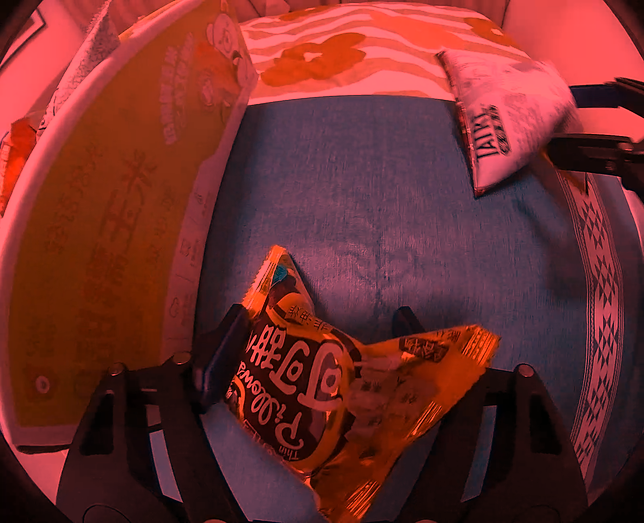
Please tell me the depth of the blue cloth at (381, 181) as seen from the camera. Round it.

0.15 m, roughly.

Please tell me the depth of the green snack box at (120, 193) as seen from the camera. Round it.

Maybe 0.07 m.

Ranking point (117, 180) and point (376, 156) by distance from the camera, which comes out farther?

Probably point (376, 156).

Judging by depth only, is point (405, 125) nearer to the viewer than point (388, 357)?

Nope

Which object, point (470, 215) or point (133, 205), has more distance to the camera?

It would be point (470, 215).

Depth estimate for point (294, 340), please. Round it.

Maybe 0.08 m.

